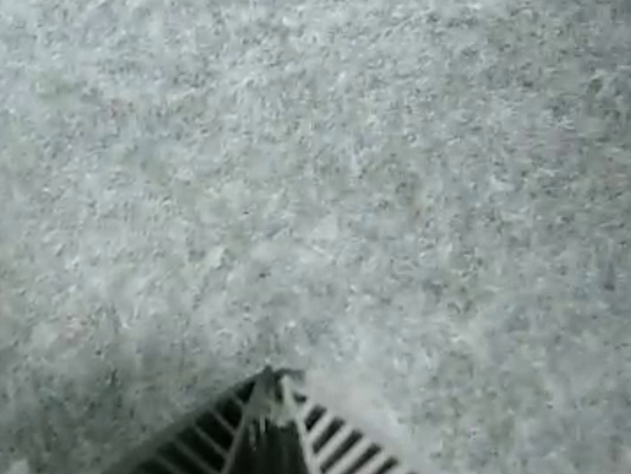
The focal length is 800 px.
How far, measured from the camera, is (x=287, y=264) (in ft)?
0.590

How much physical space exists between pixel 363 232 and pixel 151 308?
5.1cm

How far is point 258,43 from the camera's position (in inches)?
8.06

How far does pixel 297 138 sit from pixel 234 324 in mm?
48

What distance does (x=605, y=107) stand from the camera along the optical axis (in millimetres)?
182

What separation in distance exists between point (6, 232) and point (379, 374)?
3.86 inches

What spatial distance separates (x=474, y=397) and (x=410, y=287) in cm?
2.7

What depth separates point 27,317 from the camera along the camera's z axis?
0.185 metres

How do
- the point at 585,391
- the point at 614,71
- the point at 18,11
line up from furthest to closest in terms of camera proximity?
1. the point at 18,11
2. the point at 614,71
3. the point at 585,391

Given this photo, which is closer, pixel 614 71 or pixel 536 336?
pixel 536 336

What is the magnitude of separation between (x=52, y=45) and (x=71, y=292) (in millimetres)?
72

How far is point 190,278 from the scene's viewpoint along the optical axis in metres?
0.182

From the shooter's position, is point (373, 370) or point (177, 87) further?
point (177, 87)

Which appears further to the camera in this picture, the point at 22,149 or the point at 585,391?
the point at 22,149

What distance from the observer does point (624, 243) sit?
0.169 metres

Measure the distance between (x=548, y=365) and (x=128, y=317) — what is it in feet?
0.304

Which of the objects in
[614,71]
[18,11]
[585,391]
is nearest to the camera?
[585,391]

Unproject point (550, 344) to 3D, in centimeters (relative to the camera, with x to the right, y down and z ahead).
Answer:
(4.9, 2.2, 16.3)

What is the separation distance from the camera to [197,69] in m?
0.205

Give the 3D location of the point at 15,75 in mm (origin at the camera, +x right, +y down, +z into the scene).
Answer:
(-79, -43, 214)

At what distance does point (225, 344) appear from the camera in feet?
0.574

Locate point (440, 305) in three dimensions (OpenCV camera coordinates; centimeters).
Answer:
(2.7, 1.5, 17.0)

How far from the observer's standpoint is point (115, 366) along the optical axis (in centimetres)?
17.7
